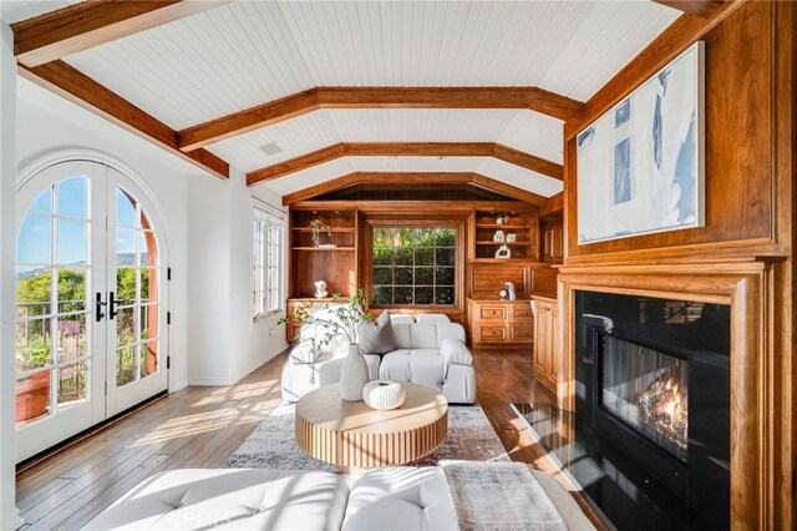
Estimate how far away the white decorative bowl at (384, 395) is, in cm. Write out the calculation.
Endpoints: (362, 395), (406, 395)
True size ≈ 27.3 cm
Apparent size = 406 - 362 = 44 px
Focal length ≈ 370 px
Distance from the camera = focal length · true size / apparent size = 370 · 27.3 / 44 = 229.6 cm
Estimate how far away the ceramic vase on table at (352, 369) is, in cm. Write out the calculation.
Endpoints: (356, 343), (348, 401)
True size ≈ 39.6 cm
Apparent size = √((356 - 348)² + (401 - 343)²) = 59 px
Distance from the camera = focal length · true size / apparent size = 370 · 39.6 / 59 = 248.3 cm
